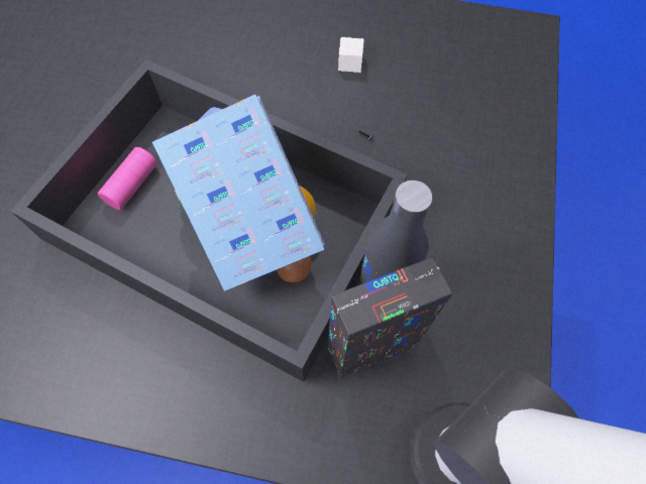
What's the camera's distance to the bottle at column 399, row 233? 46.8 cm.
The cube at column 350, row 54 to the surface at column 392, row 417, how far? 49.9 cm.
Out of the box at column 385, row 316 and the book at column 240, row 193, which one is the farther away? The book.
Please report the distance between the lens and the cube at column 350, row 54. 76.2 cm.
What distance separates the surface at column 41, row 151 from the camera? 72.6 cm.
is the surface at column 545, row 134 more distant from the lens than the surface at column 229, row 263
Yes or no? Yes.
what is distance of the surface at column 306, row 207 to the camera 57.3 cm.
